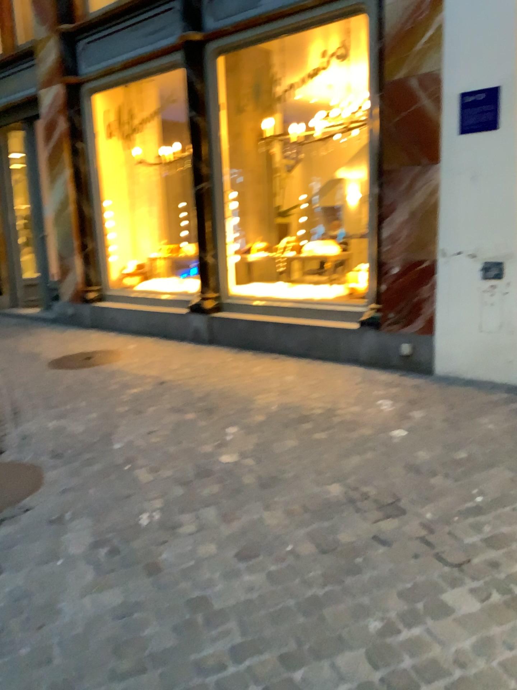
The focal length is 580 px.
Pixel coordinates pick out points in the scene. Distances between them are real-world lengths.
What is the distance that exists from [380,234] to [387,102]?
1030mm

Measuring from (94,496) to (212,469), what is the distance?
60 cm

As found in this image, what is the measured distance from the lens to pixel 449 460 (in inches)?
115

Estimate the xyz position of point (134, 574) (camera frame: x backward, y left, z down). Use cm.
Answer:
(-215, 46, 88)

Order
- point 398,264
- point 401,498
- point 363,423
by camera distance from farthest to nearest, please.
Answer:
1. point 398,264
2. point 363,423
3. point 401,498

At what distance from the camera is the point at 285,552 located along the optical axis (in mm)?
2215

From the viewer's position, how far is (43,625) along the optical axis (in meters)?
1.90

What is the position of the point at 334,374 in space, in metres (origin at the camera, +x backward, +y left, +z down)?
(-4.58, -0.61, 0.30)

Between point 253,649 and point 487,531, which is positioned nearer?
point 253,649

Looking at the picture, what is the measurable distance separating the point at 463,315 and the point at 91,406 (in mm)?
2821

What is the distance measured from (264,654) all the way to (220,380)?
2970mm

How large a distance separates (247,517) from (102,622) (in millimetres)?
777

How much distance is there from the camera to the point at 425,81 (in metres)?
4.19

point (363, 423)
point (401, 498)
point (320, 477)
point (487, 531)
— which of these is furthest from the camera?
point (363, 423)

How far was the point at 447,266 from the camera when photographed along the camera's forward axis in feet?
14.2

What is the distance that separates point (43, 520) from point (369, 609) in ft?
4.99

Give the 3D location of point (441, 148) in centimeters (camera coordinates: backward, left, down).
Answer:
(-419, -134, -138)

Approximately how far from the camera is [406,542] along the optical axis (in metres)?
2.25

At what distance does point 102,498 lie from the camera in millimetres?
2773

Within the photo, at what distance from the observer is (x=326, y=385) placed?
432 centimetres

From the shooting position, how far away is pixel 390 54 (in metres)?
4.35

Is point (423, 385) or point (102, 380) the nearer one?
point (423, 385)
